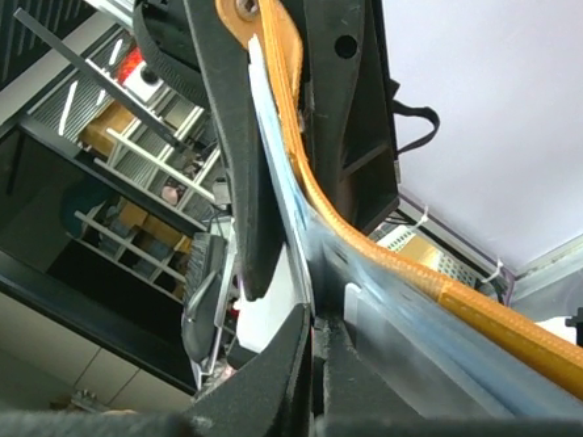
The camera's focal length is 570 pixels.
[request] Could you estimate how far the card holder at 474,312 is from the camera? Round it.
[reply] 0.1 meters
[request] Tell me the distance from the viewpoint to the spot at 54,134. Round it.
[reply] 4.5 meters
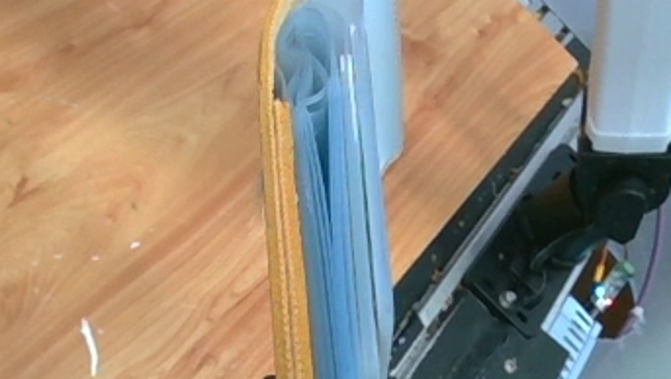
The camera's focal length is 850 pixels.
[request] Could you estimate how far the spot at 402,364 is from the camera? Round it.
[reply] 0.6 meters
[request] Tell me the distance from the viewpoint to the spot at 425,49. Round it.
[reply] 0.7 meters
